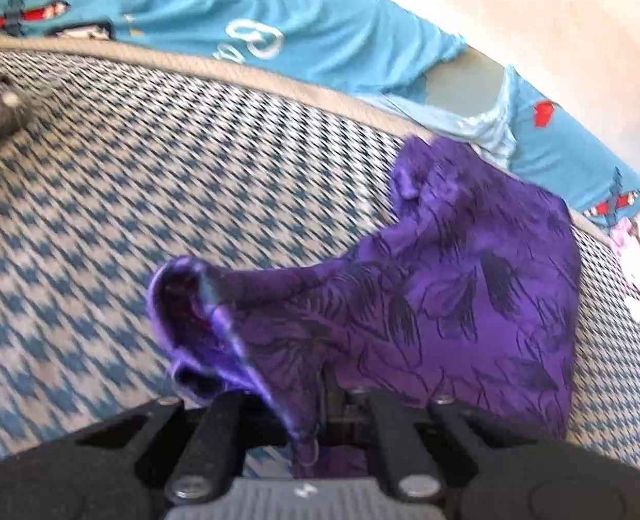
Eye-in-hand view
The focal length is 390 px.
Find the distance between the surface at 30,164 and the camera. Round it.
approximately 24 centimeters
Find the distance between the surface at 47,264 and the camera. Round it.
approximately 19 centimeters
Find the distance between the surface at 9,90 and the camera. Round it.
approximately 23 centimeters
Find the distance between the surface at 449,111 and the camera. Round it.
approximately 52 centimeters
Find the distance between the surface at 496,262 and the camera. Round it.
approximately 32 centimeters
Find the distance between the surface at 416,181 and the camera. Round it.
approximately 35 centimeters
